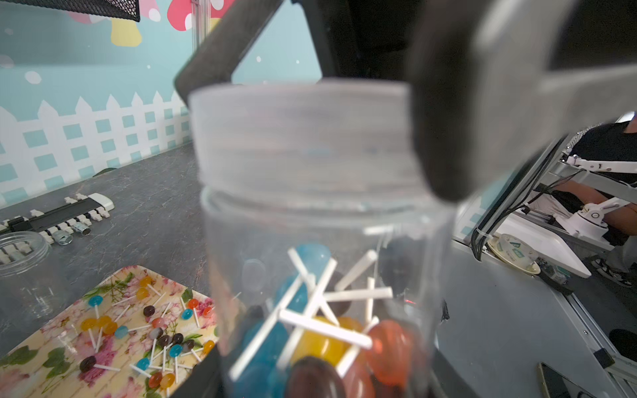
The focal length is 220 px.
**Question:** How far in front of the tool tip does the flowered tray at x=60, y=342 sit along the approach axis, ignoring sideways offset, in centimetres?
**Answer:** 11.2 cm

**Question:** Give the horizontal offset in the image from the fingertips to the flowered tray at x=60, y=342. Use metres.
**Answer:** 0.334 m to the left

